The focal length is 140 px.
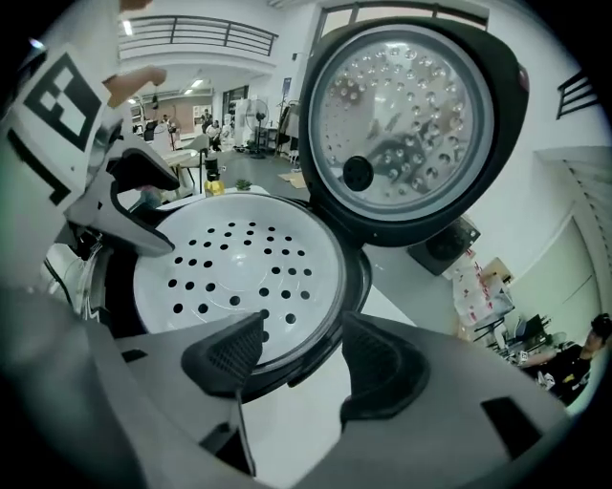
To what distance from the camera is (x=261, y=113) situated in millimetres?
2752

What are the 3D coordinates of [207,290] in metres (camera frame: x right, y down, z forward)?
(-0.096, 0.050, 0.127)

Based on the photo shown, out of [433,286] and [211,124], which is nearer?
[433,286]

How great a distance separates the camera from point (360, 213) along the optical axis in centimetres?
18.3

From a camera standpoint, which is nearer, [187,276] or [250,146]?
[187,276]

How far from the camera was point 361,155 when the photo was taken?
16.0 centimetres

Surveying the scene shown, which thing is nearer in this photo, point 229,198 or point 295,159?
point 229,198

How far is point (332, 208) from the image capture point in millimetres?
218

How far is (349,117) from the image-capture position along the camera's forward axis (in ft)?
0.485

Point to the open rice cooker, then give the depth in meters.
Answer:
(360,286), 0.163 meters

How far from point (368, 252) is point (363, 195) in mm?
1673

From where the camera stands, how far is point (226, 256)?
14.9cm

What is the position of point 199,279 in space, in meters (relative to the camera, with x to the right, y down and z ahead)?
(-0.109, 0.039, 0.130)

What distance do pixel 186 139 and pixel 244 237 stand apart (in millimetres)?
8193

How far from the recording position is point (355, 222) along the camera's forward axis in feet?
0.619

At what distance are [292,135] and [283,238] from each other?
3923 mm

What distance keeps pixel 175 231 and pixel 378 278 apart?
1652 millimetres

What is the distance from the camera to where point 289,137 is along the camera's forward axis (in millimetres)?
3291
